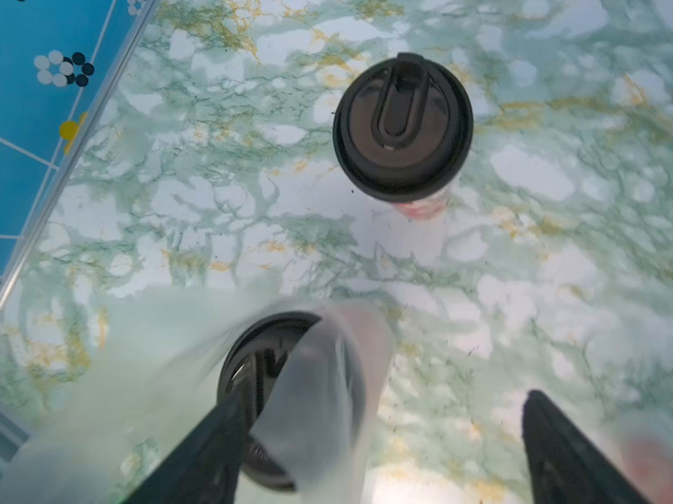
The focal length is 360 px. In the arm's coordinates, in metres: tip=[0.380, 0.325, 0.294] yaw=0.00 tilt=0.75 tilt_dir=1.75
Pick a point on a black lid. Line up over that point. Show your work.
Black lid: pixel (405, 109)
Spot straight below the gripper: (421, 343)
Offset right in the picture: about 0.002 m
Offset up in the picture: about 0.133 m
Picture right, in the arm's axes = (cos(yaw), sin(yaw)) = (cos(0.00), sin(0.00)) = (1.000, 0.000)
Picture up, in the arm's axes = (-sin(yaw), cos(yaw)) = (0.000, 1.000)
Move = offset right * picture right + offset up * picture up = 0.002 * (1.000, 0.000) + 0.133 * (0.000, 1.000) = (0.002, 0.133) m
Goal = tip + move = (0.380, 0.325) + (0.002, 0.133) = (0.382, 0.458) m
Length of the move = sqrt(0.002^2 + 0.133^2) = 0.133 m
Lined up already (within 0.02 m)? 0.133 >= 0.02, so no
